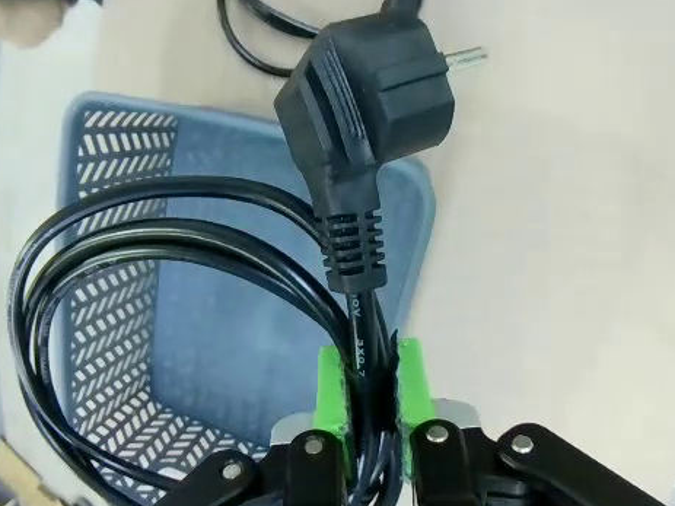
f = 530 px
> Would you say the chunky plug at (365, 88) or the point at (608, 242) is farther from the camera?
the point at (608, 242)
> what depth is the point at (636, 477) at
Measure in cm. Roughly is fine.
around 39 centimetres
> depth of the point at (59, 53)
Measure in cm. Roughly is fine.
around 146 centimetres
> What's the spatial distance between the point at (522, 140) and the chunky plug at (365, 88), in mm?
around 265 millimetres
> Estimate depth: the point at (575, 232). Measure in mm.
around 352 millimetres
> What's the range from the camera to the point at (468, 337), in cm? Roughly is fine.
around 39 centimetres
